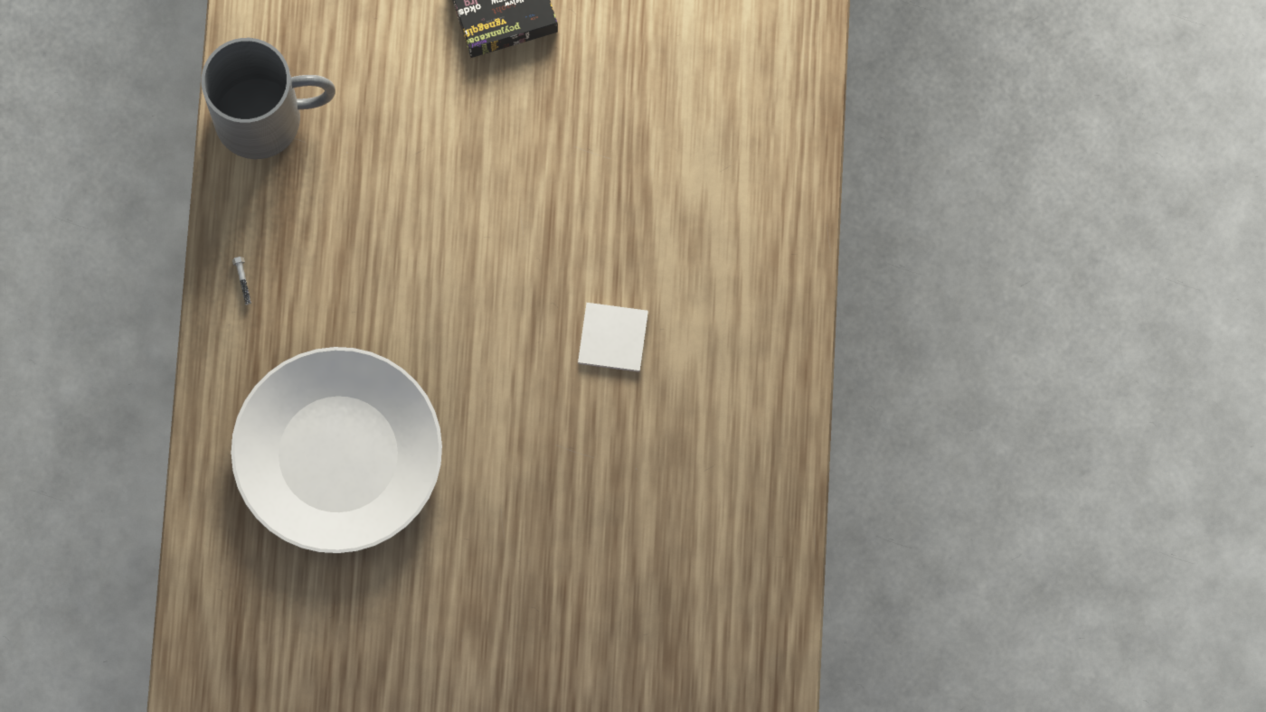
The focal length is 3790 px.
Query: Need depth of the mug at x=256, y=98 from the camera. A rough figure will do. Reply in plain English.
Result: Around 3.5 m.
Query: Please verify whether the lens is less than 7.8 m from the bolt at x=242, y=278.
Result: Yep.
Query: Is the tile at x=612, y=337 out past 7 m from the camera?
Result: Nope.
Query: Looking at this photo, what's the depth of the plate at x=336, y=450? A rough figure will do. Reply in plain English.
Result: The depth is 3.4 m.
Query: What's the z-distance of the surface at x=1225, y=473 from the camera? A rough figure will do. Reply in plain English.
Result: Its depth is about 4.1 m.
